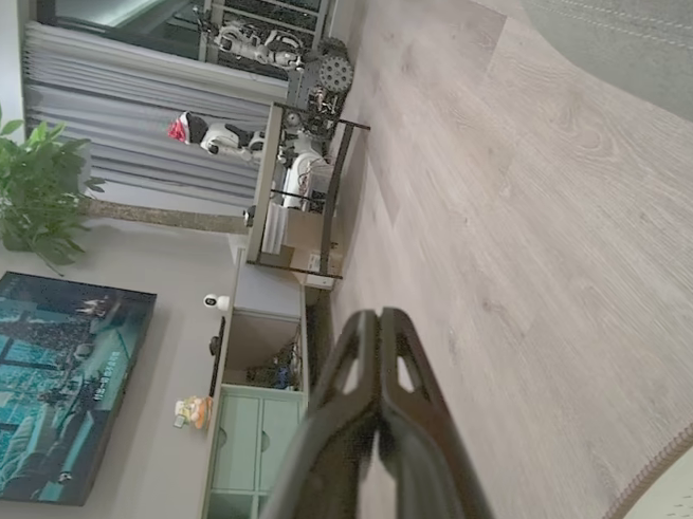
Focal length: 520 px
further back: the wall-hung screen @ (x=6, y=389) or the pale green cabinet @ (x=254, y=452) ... the wall-hung screen
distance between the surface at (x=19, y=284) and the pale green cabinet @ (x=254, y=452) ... 1.56 m
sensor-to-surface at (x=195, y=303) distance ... 2.85 m
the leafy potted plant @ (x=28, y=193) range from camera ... 2.87 m
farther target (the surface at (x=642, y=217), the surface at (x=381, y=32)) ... the surface at (x=381, y=32)
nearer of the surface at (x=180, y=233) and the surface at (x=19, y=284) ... the surface at (x=19, y=284)
